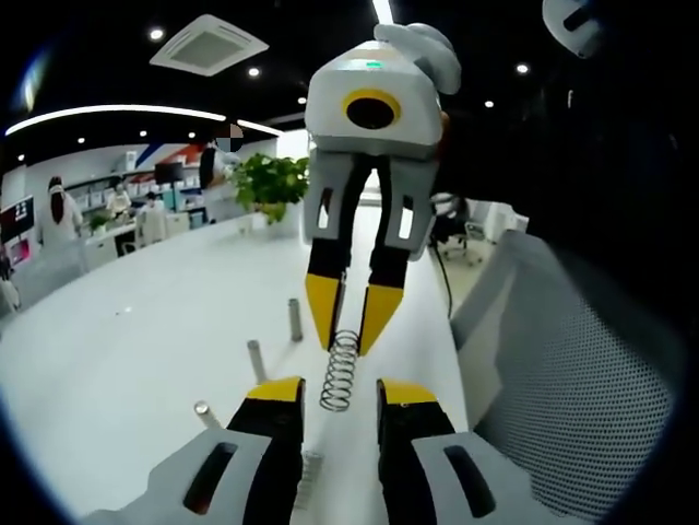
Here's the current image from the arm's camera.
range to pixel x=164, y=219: 211 cm
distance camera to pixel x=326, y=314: 14 cm
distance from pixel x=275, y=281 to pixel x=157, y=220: 263 cm
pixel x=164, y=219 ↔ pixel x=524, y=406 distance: 319 cm
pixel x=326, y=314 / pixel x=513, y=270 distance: 25 cm
